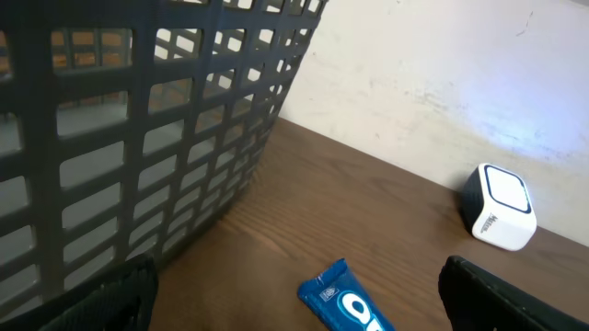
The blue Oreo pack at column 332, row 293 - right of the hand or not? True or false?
true
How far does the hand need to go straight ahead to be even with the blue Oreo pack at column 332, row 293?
about 123 mm
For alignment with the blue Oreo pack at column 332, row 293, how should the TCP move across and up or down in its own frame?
34 mm right / 154 mm down
